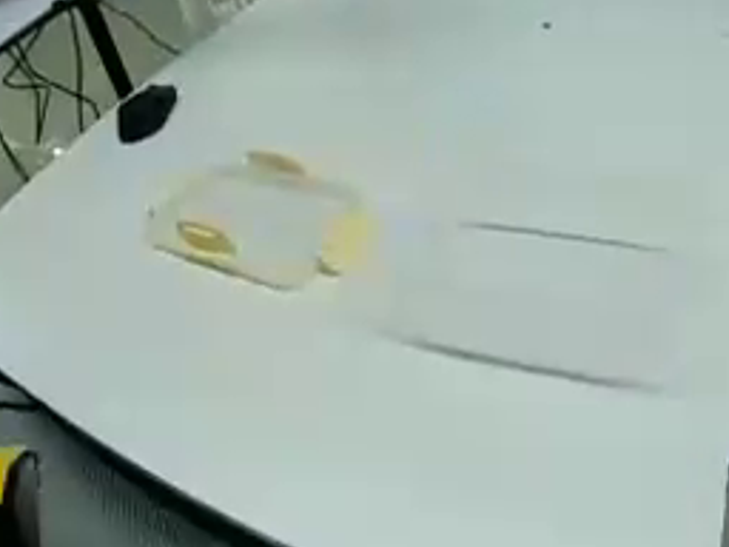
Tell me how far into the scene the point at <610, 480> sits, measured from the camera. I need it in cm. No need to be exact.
Roughly 28 cm.

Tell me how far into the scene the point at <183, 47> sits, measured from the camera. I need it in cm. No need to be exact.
Roughly 295 cm.

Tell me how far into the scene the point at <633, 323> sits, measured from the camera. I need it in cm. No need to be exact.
Roughly 34 cm.

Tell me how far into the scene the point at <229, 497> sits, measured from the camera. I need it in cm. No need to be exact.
Roughly 32 cm.

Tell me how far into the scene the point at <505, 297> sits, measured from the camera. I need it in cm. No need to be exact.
Roughly 38 cm.

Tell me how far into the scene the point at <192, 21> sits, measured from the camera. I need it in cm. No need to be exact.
Roughly 325 cm.

